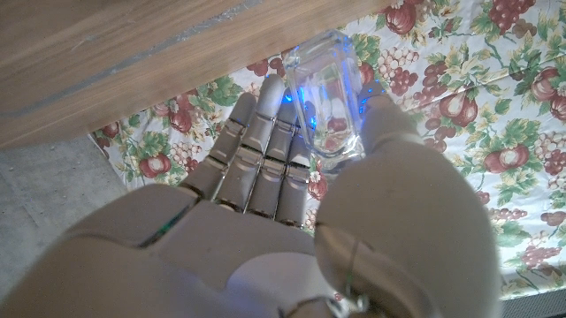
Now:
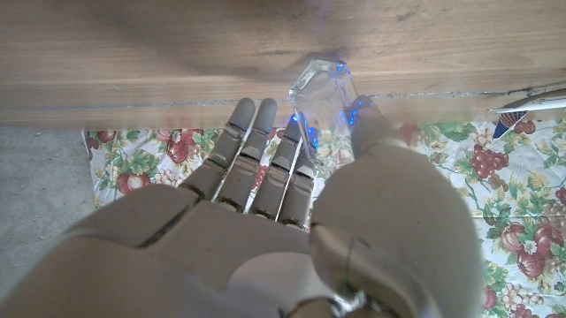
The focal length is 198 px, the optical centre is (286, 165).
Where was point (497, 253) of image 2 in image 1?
[527, 107]
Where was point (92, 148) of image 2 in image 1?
[105, 147]
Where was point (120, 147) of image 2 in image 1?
[128, 136]
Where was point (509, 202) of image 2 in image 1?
[539, 47]
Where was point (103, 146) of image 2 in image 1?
[113, 141]
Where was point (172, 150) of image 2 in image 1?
[176, 121]
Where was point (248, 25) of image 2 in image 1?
out of view
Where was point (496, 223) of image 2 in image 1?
[524, 76]
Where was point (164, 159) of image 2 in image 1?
[171, 133]
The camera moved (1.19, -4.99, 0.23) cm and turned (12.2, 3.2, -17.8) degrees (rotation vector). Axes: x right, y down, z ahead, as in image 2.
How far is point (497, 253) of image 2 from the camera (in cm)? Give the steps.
Same point in image 1: (527, 107)
Lens distortion: small, but non-square pixels can throw off triangulation
Estimated depth ≈ 48.5 cm
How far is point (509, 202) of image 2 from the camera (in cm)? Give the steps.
Same point in image 1: (539, 47)
Lens distortion: small, but non-square pixels can throw off triangulation
Estimated depth ≈ 48.6 cm
